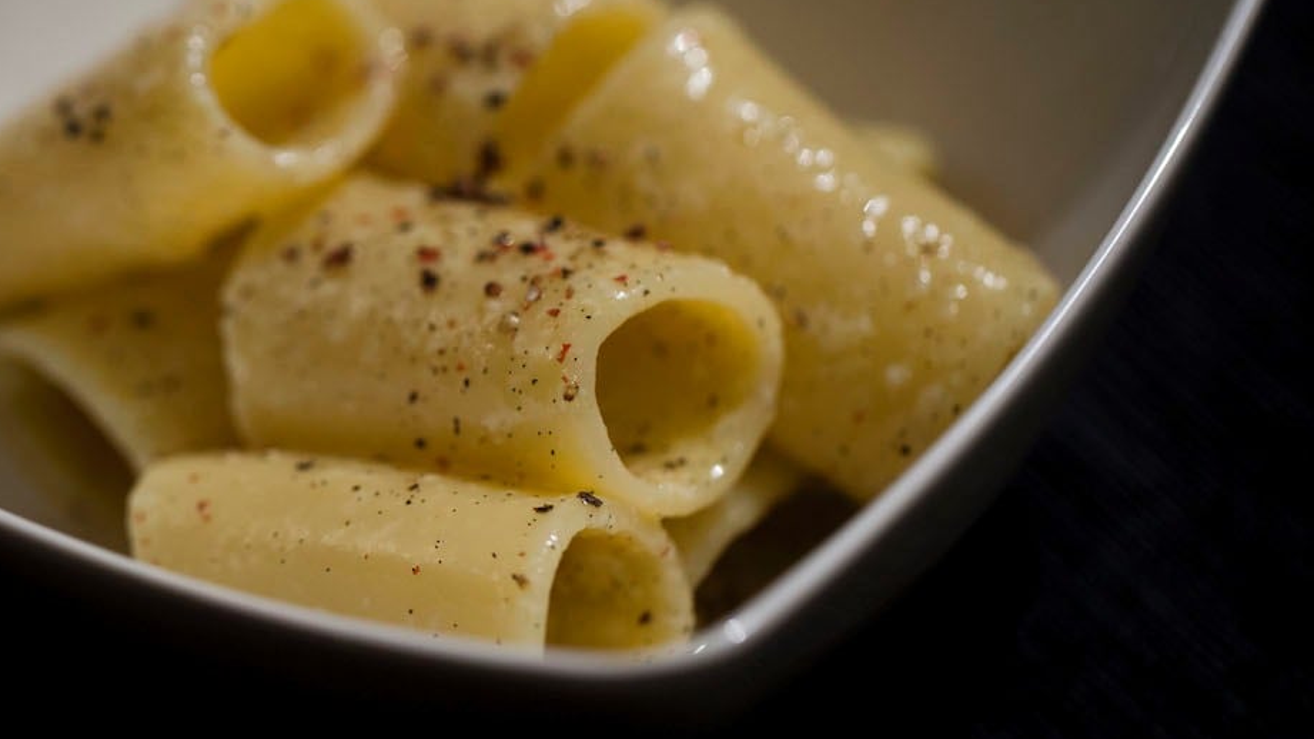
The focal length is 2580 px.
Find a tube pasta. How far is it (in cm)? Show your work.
Location: (500, 345)
Edges: (221, 306), (772, 397)
Apparent size = √((772 - 221)² + (397 - 306)²) = 558 px
True size ≈ 4.5 cm
Depth = focal length × true size / apparent size = 2580 × 4.5 / 558 = 20.8 cm
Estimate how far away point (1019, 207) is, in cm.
23.7
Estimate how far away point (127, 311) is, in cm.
23.0
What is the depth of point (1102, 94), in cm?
23.2
